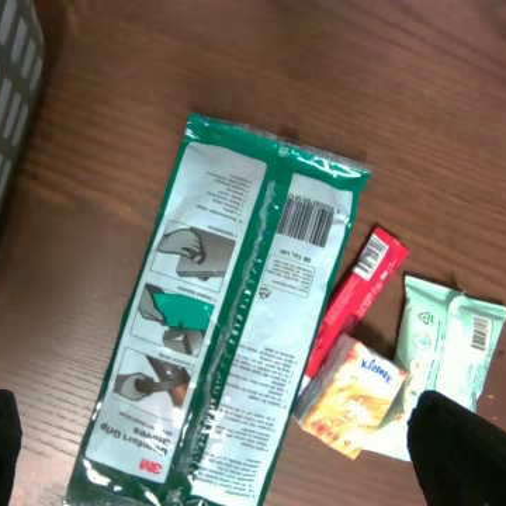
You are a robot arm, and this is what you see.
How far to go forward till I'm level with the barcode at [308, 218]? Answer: roughly 23.5 cm
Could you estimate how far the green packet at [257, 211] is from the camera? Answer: roughly 32.6 cm
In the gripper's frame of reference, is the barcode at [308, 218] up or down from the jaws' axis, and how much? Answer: down 5.0 cm
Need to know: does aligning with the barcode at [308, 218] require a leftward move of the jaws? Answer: no
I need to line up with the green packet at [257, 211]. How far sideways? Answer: right 3.2 cm
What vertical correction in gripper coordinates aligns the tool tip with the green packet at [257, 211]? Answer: down 4.5 cm
